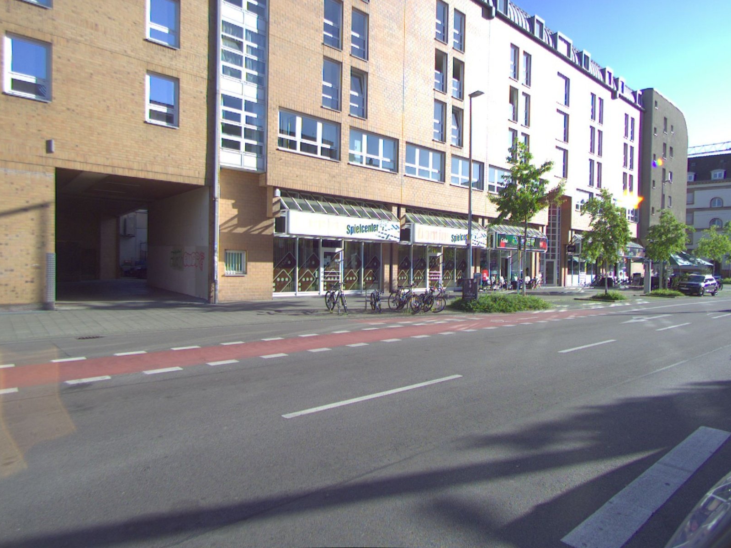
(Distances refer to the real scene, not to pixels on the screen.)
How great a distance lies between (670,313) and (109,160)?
2080 cm

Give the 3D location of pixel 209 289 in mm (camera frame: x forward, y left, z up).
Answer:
(17331, 6015, -560)

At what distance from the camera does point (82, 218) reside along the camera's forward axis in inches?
1118

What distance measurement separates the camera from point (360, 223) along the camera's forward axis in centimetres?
2147

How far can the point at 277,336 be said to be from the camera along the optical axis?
10.4 metres

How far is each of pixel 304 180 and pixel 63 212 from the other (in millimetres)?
17895

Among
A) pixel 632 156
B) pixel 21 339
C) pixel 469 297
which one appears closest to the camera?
pixel 21 339

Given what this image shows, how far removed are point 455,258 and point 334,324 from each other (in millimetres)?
17054

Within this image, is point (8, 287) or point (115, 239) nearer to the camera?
point (8, 287)

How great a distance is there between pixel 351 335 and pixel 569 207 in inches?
1271

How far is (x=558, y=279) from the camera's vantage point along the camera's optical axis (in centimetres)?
3750

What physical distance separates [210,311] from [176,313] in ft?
3.57

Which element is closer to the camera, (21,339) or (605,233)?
(21,339)

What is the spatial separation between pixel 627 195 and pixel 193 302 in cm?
4323

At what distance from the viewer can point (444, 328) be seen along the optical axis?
12.3 meters

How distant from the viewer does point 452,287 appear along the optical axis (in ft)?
93.3

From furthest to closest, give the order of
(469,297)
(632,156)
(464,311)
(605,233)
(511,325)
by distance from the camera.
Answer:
(632,156) > (605,233) > (469,297) > (464,311) > (511,325)

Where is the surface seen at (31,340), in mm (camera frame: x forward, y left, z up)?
(9525, 7109, -1357)

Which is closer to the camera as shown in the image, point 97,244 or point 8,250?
point 8,250

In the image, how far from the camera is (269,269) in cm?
1962

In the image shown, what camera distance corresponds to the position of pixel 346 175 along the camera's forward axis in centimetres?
2148

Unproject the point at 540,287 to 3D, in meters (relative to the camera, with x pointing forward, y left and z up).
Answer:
(33.88, -12.95, -0.93)

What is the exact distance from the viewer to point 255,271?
63.0ft
